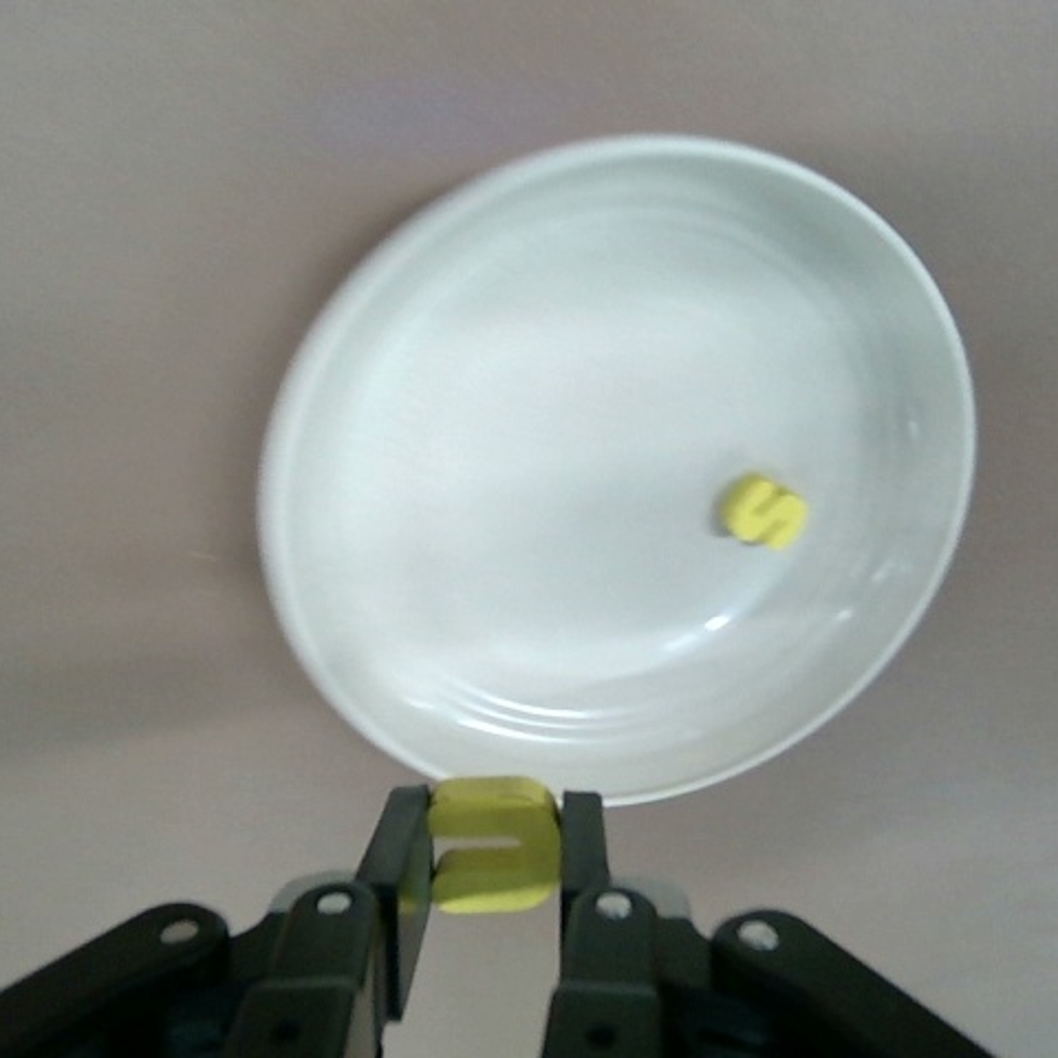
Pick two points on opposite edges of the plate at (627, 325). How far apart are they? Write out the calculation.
True size ≈ 19.3 cm
Opposite edges: (271, 417), (963, 512)
Size in pixels = √((963 - 271)² + (512 - 417)²) = 698 px
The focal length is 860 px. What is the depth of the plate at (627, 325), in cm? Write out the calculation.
Depth = focal length · true size / size in pixels = 860 · 19.3 / 698 = 23.8 cm
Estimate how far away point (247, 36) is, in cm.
18.9
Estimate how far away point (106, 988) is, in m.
0.099
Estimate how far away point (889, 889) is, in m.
0.357
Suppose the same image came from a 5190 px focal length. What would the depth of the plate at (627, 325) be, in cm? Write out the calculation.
Depth = focal length · true size / size in pixels = 5190 · 19.3 / 698 = 143.5 cm
